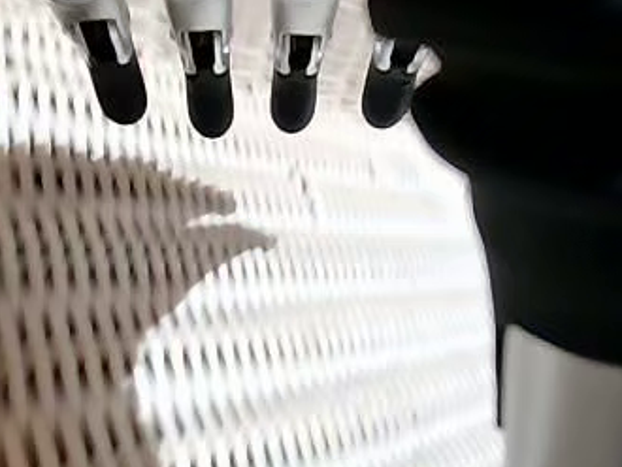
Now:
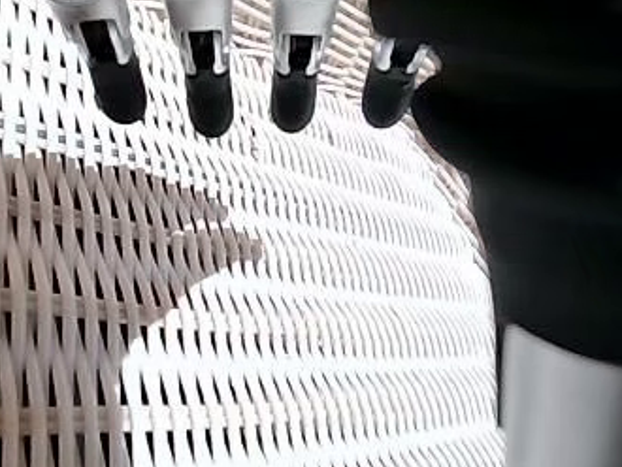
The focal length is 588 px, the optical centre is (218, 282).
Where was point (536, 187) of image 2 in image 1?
on the gripper
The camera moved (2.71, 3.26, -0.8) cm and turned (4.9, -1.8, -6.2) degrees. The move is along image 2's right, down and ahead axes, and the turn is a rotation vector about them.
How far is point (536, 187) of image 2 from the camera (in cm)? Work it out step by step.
Same point in image 1: it moves with the camera, so can't triangulate
Depth by eye ≈ 5.4 cm
